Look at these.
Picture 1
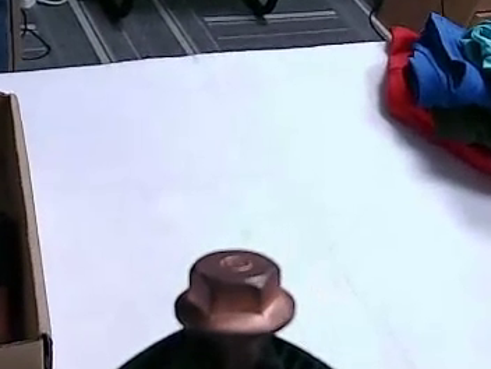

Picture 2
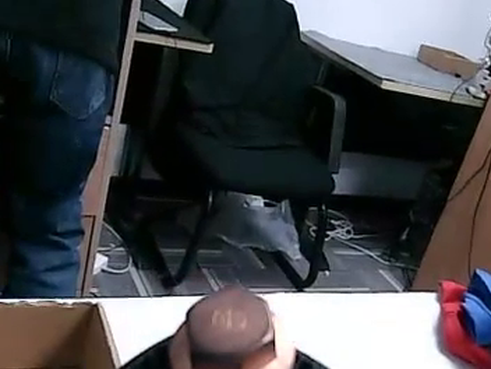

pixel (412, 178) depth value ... 2.692 meters
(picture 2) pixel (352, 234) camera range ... 2.543 meters
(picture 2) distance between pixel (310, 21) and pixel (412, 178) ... 0.835 meters
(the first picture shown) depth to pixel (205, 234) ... 0.397 meters
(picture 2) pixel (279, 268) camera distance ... 2.136 meters
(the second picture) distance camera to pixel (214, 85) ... 1.942 meters
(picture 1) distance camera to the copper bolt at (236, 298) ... 0.117 meters
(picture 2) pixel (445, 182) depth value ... 2.300 meters
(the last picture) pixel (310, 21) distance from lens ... 2.285 meters
